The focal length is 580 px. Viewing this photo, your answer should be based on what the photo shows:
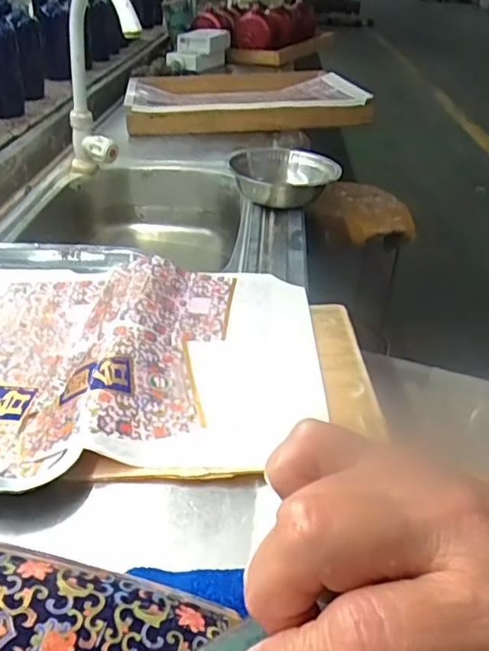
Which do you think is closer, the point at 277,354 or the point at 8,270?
the point at 277,354

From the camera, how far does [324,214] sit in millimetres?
1378

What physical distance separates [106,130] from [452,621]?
45.51 inches

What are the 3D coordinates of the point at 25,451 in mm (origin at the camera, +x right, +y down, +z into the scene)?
(-159, 91, 414)

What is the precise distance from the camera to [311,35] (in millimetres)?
2192

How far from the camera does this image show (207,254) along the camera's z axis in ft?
3.291

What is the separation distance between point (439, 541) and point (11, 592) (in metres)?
0.141

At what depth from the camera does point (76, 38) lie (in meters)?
0.819

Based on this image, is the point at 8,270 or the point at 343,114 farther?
the point at 343,114

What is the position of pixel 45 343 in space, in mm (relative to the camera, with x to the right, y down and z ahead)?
(-185, 17, 530)

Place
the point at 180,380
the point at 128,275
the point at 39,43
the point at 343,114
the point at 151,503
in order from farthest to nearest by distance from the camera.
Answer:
the point at 39,43 → the point at 343,114 → the point at 128,275 → the point at 180,380 → the point at 151,503

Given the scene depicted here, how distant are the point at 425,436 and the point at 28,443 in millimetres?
953

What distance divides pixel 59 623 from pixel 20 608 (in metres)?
0.014

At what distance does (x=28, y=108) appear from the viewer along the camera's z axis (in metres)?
1.239

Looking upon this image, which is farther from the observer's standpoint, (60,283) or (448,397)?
(448,397)

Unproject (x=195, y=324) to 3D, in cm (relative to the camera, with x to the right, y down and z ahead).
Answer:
(-4.8, -0.1, 56.0)

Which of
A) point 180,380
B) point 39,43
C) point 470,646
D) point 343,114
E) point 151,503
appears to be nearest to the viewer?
point 470,646

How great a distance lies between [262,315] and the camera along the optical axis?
571 millimetres

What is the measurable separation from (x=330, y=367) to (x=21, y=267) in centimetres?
37.1

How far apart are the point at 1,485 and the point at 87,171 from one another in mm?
694

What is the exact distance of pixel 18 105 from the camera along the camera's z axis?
120.2 cm

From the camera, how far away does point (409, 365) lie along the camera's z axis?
120.1 cm

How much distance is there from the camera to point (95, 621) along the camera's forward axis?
0.196 metres
